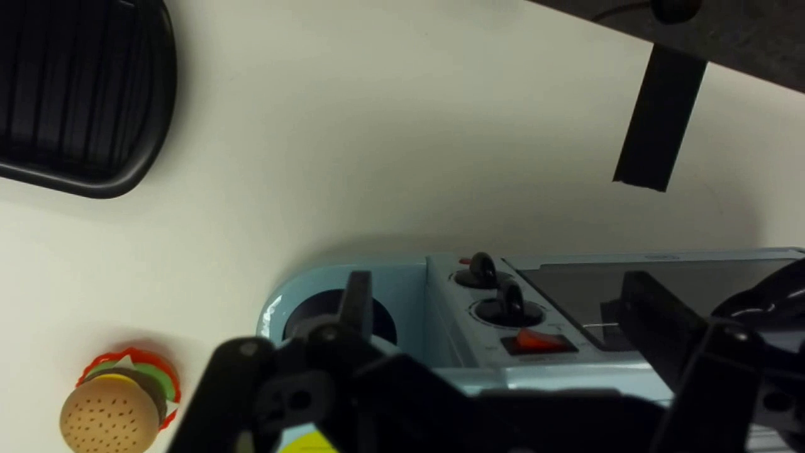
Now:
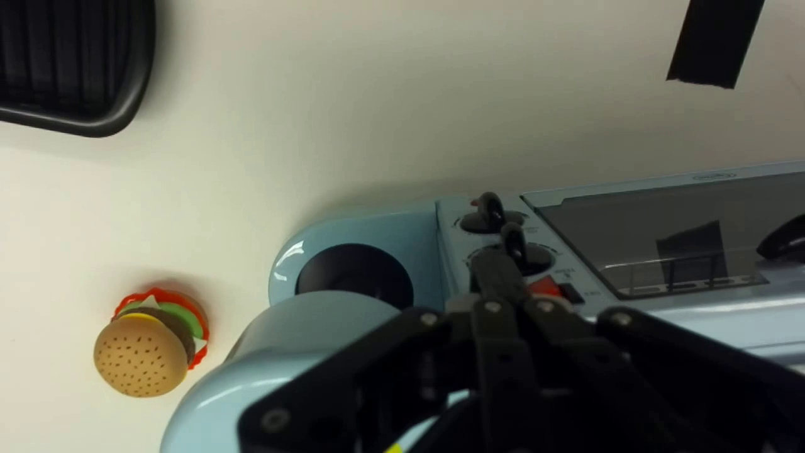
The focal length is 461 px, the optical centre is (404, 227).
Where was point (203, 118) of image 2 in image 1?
[204, 185]
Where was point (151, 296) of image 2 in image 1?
[127, 355]
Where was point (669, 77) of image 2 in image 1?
[615, 178]
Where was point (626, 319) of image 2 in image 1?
on the gripper
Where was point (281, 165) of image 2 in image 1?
[274, 233]
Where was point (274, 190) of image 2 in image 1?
[265, 256]
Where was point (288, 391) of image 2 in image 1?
on the gripper
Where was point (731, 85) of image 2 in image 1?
[663, 189]
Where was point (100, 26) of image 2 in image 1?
[116, 97]
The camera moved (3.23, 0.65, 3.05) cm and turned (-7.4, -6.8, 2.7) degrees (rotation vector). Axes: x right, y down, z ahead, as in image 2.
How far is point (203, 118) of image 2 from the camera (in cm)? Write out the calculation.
Match in image 1: (204, 185)
Lens distortion: small
Corrected for the turn = (204, 185) rotated by (7.4, 6.8, -2.7) degrees = (260, 135)
Shift in x = 260 - 203 = 57 px
Pixels from centre = 260 - 404 = -144 px
Depth = (focal length * move right - pixels from centre * move ahead) / shift = (461 * 3.23 - (-144) * 3.05) / 57 = (1489.03 - (-439.2)) / 57 = 1928.23 / 57 = 33.8 cm
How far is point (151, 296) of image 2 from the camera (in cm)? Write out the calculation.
Match in image 1: (127, 355)
Lens distortion: small
Corrected for the turn = (127, 355) rotated by (7.4, 6.8, -2.7) degrees = (207, 298)
Shift in x = 207 - 151 = 56 px
Pixels from centre = 207 - 404 = -197 px
Depth = (focal length * move right - pixels from centre * move ahead) / shift = (461 * 3.23 - (-197) * 3.05) / 56 = (1489.03 - (-600.85)) / 56 = 2089.88 / 56 = 37.3 cm
